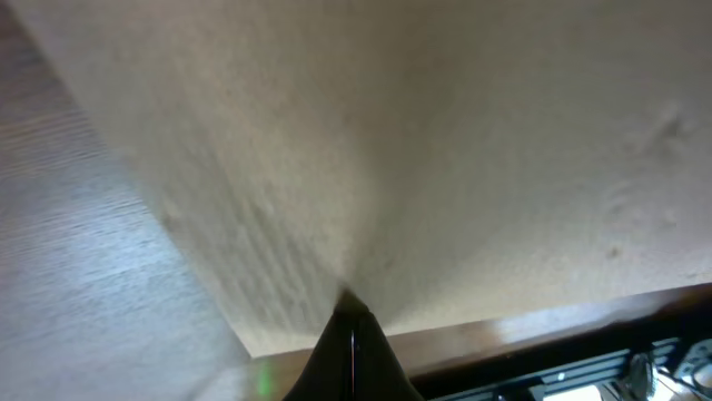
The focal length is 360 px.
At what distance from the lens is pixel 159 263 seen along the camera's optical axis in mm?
212

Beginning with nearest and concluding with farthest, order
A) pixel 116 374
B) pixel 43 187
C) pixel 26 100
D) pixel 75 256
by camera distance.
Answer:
1. pixel 26 100
2. pixel 43 187
3. pixel 75 256
4. pixel 116 374

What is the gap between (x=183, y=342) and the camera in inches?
10.13

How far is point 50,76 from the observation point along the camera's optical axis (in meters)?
0.146

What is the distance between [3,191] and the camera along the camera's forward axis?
17.2 centimetres

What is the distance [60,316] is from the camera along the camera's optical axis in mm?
226

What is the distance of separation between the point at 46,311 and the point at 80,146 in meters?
0.127

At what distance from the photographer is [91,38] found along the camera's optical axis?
13.9 centimetres

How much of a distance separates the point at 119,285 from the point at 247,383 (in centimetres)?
14.1

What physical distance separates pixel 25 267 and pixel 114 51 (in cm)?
14.3

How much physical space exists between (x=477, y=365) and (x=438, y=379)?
0.039 m

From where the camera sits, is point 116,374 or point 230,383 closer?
point 116,374

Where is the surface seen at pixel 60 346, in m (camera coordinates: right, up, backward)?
(-0.201, -0.098, -0.242)

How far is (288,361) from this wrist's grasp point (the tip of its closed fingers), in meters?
0.223

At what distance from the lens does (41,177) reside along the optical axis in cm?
17.1

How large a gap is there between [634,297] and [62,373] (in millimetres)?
456

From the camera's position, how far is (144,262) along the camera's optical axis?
21.0cm

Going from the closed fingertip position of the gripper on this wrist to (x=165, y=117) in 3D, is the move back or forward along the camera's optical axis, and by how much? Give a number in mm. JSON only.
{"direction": "forward", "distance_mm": 63}

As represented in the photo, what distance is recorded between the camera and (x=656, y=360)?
13.64 inches

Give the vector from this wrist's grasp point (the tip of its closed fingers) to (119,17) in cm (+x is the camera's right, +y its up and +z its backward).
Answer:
(-9.0, 10.4, -4.1)

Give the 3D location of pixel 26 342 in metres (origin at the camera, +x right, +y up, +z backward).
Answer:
(-0.218, -0.092, -0.235)

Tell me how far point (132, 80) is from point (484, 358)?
13.32 inches

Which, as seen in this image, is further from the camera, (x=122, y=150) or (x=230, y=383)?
(x=230, y=383)

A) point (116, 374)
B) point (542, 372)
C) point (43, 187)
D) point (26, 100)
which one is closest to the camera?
point (26, 100)

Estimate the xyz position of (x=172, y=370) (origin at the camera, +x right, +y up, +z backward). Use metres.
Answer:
(-0.142, -0.129, -0.275)

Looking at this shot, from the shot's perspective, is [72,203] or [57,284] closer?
[72,203]

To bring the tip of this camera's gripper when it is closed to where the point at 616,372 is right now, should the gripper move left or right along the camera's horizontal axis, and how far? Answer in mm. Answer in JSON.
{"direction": "right", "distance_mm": 254}
